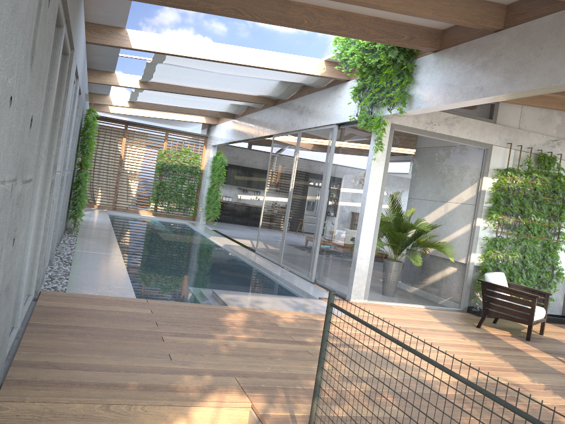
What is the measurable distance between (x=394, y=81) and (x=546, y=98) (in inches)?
107

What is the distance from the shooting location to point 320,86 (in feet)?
35.8

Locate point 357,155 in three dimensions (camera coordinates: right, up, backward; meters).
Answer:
(1.18, 0.89, -9.16)

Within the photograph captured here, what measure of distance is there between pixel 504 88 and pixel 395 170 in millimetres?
2912

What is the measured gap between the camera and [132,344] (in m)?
4.74

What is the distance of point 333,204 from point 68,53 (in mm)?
5244

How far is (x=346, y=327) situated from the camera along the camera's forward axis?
6.64 m

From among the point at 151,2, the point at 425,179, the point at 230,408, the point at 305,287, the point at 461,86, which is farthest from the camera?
the point at 305,287

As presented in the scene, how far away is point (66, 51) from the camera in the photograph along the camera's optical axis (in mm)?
5514

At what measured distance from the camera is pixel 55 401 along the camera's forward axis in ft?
11.3

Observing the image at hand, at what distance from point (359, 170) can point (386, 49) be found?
82.7 inches

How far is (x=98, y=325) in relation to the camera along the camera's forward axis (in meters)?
5.16

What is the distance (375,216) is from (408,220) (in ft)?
1.94

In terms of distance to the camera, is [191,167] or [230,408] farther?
[191,167]

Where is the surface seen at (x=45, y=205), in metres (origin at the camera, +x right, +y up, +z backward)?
(-2.31, 0.06, -5.76)

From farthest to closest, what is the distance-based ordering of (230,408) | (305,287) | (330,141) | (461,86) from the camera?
(330,141) → (305,287) → (461,86) → (230,408)

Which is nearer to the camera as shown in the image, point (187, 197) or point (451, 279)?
point (451, 279)

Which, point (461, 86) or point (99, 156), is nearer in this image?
point (461, 86)

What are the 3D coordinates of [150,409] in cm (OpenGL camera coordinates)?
(-81, -121, -362)

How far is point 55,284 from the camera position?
6.64 metres

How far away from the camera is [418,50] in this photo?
299 inches

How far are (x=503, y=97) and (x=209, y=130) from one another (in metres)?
16.0

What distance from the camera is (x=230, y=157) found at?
23.3 metres
